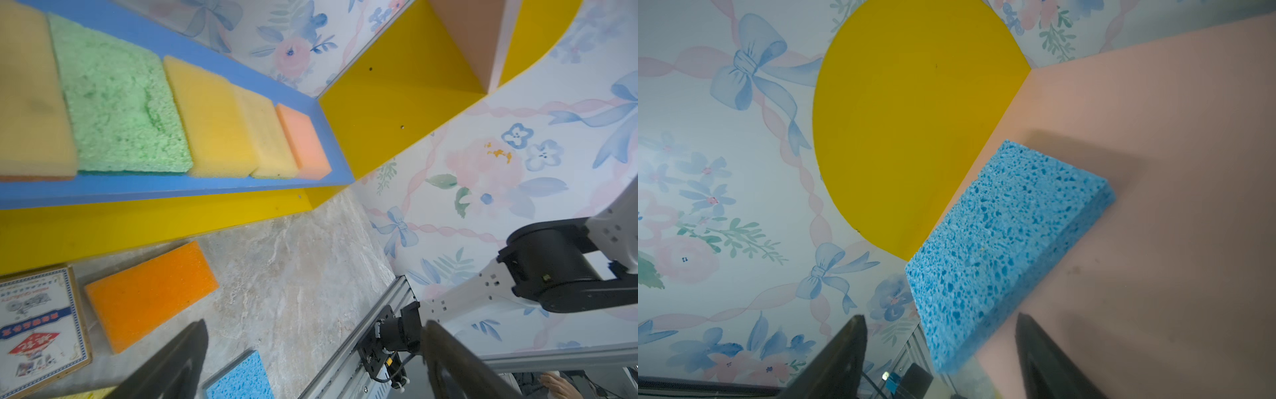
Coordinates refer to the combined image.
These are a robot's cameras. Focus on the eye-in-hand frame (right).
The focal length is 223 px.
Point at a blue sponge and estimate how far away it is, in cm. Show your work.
Position in the image: (1003, 234)
Endpoints: (921, 322), (1066, 164)
Size in pixels = sqrt((1066 - 921)**2 + (322 - 164)**2) = 214 px
Physical size ~ 12.0 cm
Depth = focal length * physical size / size in pixels = 223 * 12.0 / 214 = 12.5 cm
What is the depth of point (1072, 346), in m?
0.093
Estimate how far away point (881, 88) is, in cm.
15.1
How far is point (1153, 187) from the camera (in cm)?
9.9
